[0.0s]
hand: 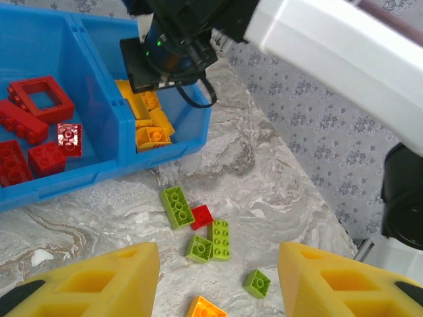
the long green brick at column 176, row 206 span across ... 37mm.
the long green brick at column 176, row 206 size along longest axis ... 66mm.
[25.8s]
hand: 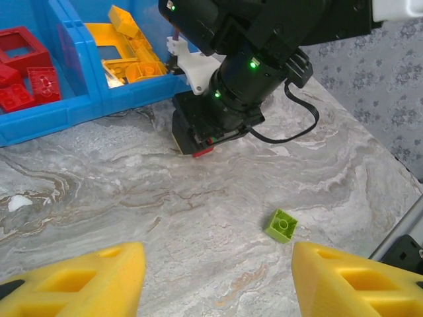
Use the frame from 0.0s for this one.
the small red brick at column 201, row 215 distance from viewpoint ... 423mm.
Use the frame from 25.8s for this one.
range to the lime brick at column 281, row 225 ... 342mm.
